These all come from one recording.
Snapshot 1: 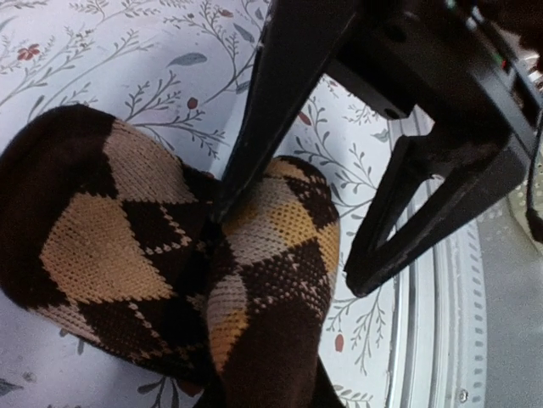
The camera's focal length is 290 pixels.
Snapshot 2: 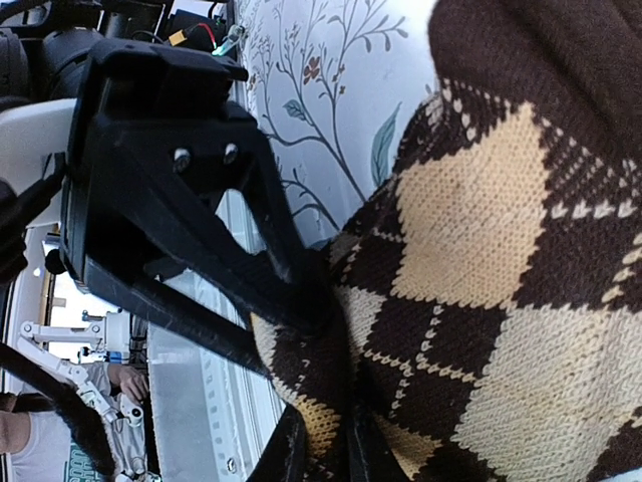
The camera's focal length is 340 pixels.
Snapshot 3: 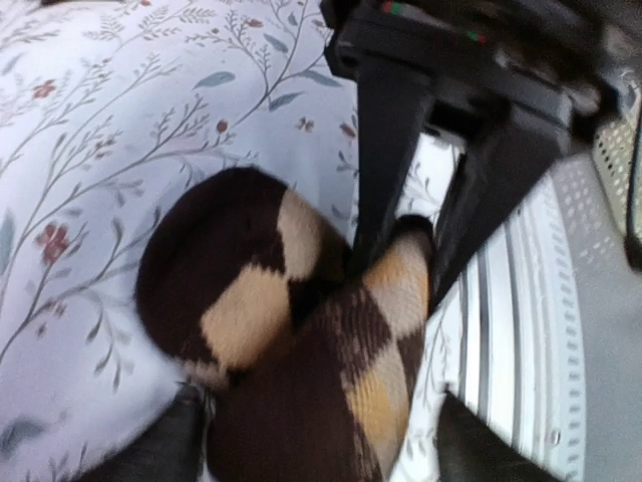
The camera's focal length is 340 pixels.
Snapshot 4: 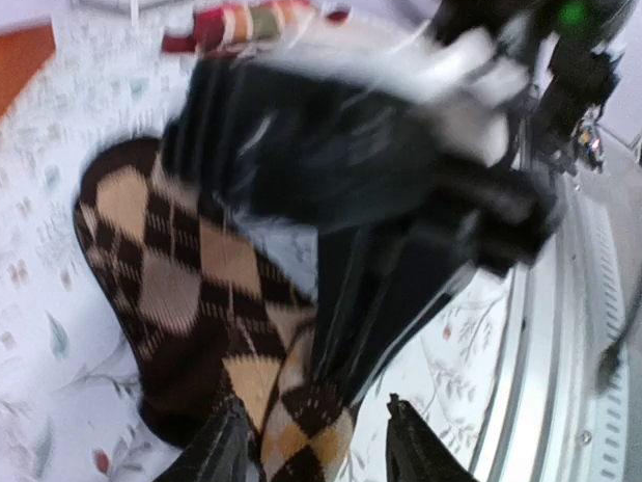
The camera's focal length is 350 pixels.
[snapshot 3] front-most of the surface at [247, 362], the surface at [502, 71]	The surface at [502, 71].
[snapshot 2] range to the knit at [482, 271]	6.1cm.
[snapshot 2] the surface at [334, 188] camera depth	12.5cm.
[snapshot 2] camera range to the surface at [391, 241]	8.3cm.
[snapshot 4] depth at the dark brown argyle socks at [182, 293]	16.7cm.
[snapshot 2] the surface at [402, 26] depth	10.3cm.
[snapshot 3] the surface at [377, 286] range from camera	9.6cm.
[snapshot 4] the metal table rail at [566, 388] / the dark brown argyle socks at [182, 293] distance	23.8cm.
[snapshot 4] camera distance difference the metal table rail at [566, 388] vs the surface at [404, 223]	7.1cm.
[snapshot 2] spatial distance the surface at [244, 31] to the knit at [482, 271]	30.6cm.
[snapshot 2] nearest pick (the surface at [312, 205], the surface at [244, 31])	The surface at [312, 205].
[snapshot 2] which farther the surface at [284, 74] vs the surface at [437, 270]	The surface at [284, 74].
